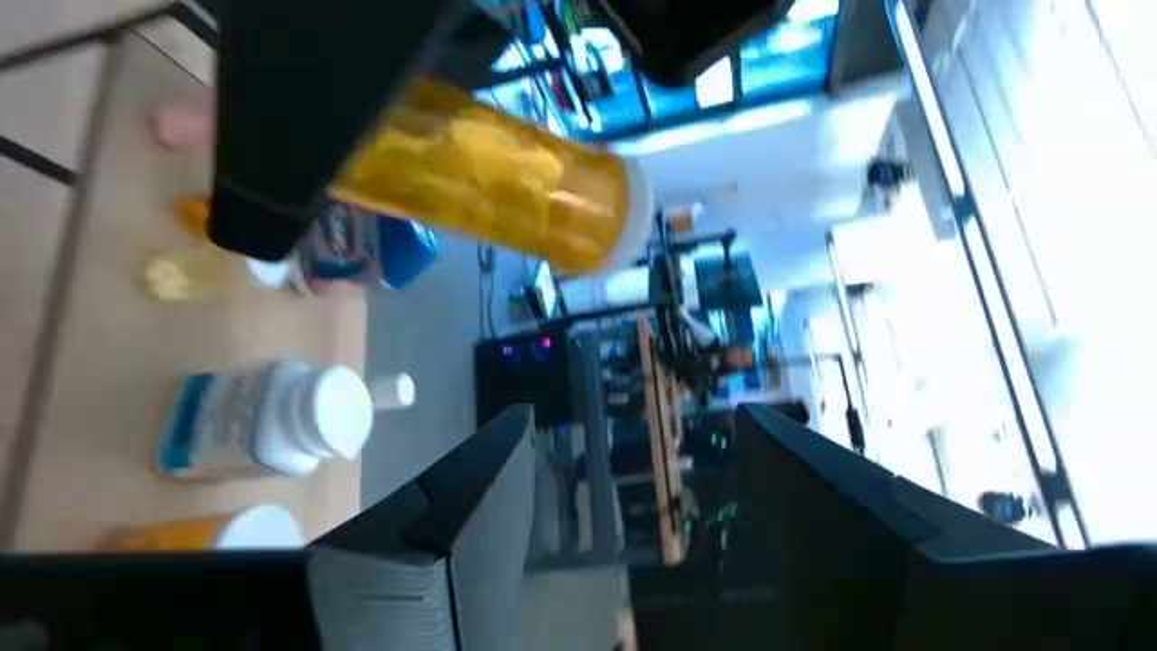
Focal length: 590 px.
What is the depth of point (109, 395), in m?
0.242
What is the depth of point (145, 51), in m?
0.285
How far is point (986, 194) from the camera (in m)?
3.556
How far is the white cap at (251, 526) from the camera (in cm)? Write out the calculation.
Physical size ≈ 3.0 cm
Edge pixels: (222, 527), (298, 525)
Apparent size = √((298 − 222)² + (527 − 525)²) = 76 px
Depth = focal length × physical size / apparent size = 590 × 3.0 / 76 = 23.3 cm
